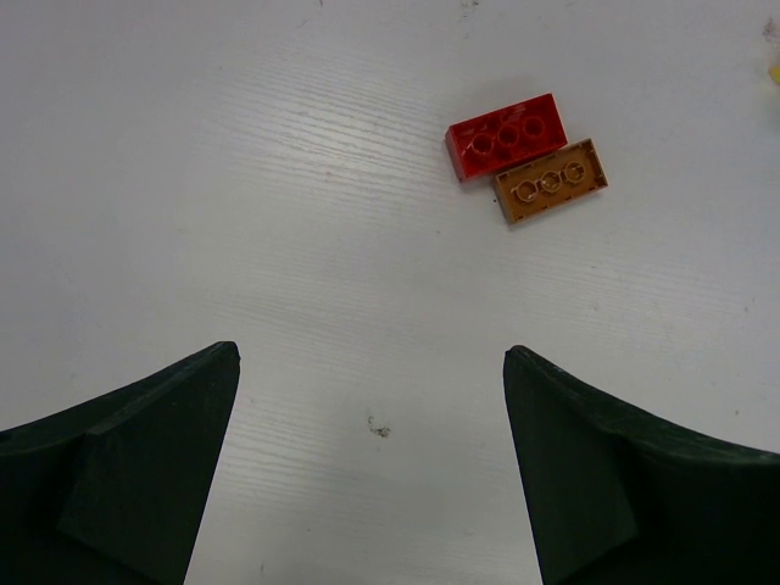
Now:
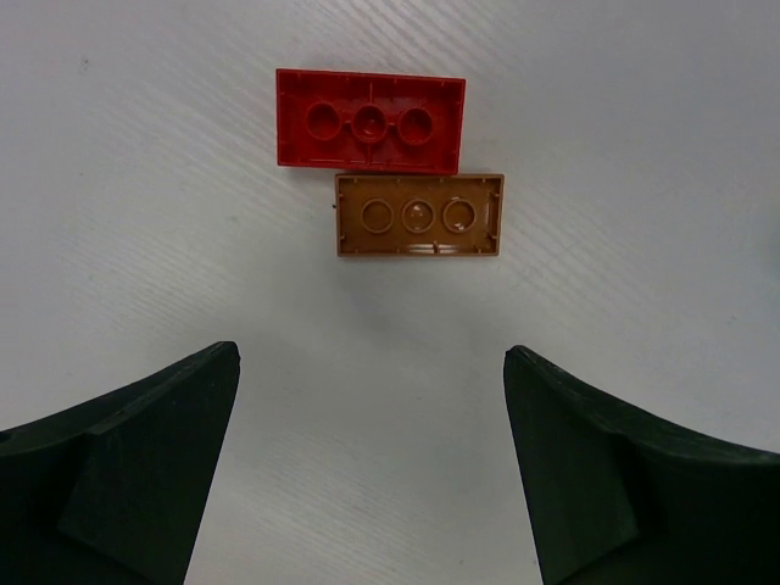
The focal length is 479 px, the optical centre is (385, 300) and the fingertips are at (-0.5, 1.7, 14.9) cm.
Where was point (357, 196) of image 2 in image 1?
[512, 183]
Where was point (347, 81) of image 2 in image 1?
[489, 117]
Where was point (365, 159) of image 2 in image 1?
[510, 159]
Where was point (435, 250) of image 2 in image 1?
[569, 197]
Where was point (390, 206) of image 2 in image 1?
[533, 182]
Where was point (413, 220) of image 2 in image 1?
[549, 186]
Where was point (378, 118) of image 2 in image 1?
[511, 132]
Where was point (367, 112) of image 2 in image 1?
[504, 131]
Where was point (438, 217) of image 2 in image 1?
[562, 178]
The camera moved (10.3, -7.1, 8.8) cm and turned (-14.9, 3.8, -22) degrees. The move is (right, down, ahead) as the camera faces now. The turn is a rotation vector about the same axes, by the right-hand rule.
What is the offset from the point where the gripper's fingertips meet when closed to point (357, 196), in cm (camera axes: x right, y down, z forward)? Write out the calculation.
In image 1: (512, 183)
Lens distortion: small
With the camera's turn undone = (512, 183) rotated by (14.9, -3.8, 22) degrees = (550, 103)
Disparity in x = 550 − 357 = 193 px
Pixels from centre = 550 − 385 = 165 px
Depth = (focal length × move right − pixels from centre × move ahead) ÷ disparity = (479 × 10.3 − 165 × 8.8) ÷ 193 = (4933.7 − 1452) ÷ 193 = 3481.7 ÷ 193 = 18.0 cm
Right of the camera = (x − centre x) × depth ÷ focal length = (357 − 385) × 18.0 ÷ 479 = -1.1 cm
Down from the camera = (y − centre y) × depth ÷ focal length = (196 − 300) × 18.0 ÷ 479 = -3.9 cm
Offset = (right, down, depth) − fingertips = (-1.1, -3.9, 18.0) − (-0.5, 1.7, 14.9) = (-0.6, -5.6, 3.1) cm
Would the fingertips close on that exact spot? no
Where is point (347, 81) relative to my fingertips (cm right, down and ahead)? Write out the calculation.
In image 1: (489, 117)
Lens distortion: small
With the camera's turn undone = (489, 117) rotated by (14.9, -3.8, 22) degrees = (561, 19)
Disparity in x = 561 − 347 = 214 px
Pixels from centre = 561 − 385 = 176 px
Depth = (focal length × move right − pixels from centre × move ahead) ÷ disparity = (479 × 10.3 − 176 × 8.8) ÷ 214 = (4933.7 − 1548.8) ÷ 214 = 3384.9 ÷ 214 = 15.8 cm
Right of the camera = (x − centre x) × depth ÷ focal length = (347 − 385) × 15.8 ÷ 479 = -1.3 cm
Down from the camera = (y − centre y) × depth ÷ focal length = (81 − 300) × 15.8 ÷ 479 = -7.2 cm
Offset = (right, down, depth) − fingertips = (-1.3, -7.2, 15.8) − (-0.5, 1.7, 14.9) = (-0.8, -8.9, 0.9) cm
Would the fingertips close on that exact spot? no
